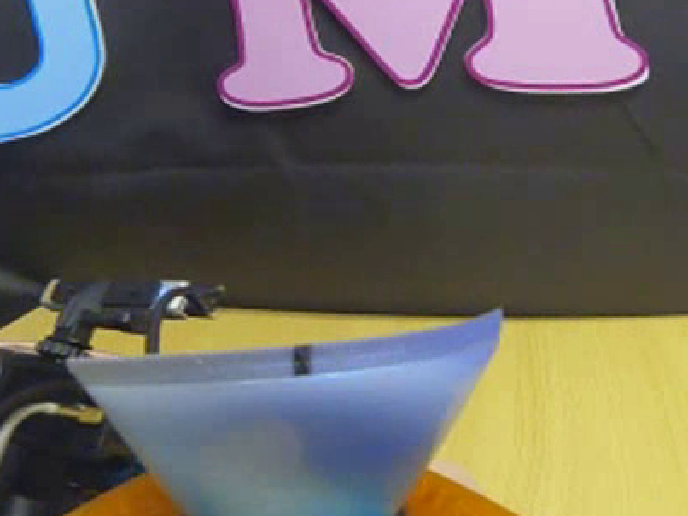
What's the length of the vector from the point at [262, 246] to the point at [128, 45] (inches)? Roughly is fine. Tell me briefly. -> I'd say 10 inches.
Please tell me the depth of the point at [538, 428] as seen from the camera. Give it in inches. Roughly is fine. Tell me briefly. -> 16 inches from the camera.
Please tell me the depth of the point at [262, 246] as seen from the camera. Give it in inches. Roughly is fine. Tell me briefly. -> Somewhere near 21 inches.
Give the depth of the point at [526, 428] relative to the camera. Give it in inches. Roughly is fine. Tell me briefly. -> Maybe 16 inches.
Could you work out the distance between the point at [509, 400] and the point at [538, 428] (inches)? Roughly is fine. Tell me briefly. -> Looks like 2 inches.
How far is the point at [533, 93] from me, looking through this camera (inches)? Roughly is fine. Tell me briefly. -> 16 inches from the camera.
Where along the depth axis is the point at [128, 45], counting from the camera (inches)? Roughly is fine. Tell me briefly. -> 17 inches or so.
